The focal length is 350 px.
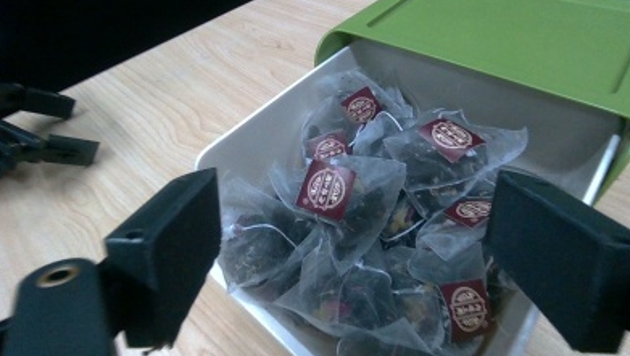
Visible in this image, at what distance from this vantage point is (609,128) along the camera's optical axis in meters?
0.132

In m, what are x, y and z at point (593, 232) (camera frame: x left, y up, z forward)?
(-0.051, -0.010, 0.063)

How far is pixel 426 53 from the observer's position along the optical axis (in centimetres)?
16.3

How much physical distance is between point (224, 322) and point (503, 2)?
255 mm

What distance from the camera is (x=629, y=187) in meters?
0.257

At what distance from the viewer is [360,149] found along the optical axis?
6.63 inches

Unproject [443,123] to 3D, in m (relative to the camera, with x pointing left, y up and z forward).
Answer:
(-0.054, 0.023, 0.144)

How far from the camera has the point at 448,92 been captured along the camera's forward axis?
18.1cm

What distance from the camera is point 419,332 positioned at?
12.6 centimetres

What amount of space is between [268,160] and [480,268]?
11.1 cm

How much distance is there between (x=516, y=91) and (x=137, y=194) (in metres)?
0.282

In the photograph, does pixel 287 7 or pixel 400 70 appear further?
pixel 287 7

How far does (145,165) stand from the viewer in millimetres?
319

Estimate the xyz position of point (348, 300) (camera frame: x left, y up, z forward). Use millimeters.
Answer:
(-14, -50, 144)

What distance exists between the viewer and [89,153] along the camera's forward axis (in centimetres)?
31.0

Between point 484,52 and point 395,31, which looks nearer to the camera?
point 484,52

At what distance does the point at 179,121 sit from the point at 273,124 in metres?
0.215

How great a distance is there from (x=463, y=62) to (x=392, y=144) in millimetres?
53

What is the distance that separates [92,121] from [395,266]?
36.0 cm

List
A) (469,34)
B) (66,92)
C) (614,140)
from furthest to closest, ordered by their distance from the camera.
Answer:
(66,92) > (469,34) > (614,140)

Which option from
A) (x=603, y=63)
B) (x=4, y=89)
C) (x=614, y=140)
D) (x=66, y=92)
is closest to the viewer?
(x=614, y=140)

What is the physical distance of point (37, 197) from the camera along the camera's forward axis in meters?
0.302
